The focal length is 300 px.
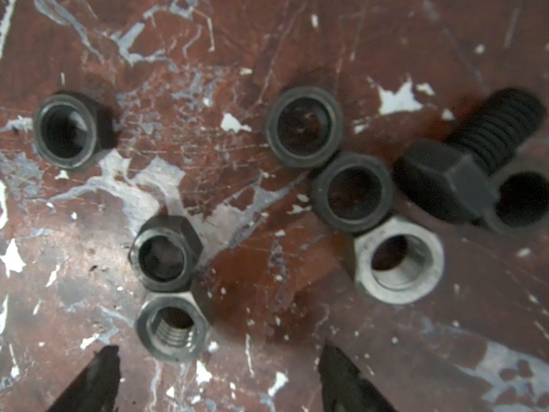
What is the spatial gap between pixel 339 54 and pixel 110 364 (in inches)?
4.25

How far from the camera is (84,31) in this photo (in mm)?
82

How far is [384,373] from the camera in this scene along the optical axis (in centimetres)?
11.8

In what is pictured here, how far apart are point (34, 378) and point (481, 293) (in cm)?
16.8

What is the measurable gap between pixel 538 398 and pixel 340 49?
5.06 inches

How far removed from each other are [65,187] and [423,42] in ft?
0.40

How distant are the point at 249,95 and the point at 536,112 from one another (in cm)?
7.3

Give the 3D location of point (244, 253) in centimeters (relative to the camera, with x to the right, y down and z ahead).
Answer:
(-1.1, 1.5, 10.4)

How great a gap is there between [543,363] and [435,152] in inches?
3.34

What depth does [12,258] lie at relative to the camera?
9.6 centimetres

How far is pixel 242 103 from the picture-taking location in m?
0.09

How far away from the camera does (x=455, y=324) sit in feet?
0.38

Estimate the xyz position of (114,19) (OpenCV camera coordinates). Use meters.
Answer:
(-0.049, -0.054, 0.082)

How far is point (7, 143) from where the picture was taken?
3.42 inches

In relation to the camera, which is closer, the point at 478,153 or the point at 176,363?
the point at 478,153

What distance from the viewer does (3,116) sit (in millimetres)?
85

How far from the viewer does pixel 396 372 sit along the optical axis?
0.12m

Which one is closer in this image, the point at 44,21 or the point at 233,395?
the point at 44,21

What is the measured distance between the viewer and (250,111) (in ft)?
0.30

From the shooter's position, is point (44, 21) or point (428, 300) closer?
point (44, 21)

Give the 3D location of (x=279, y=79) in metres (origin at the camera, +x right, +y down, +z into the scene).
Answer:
(0.001, -0.036, 0.091)
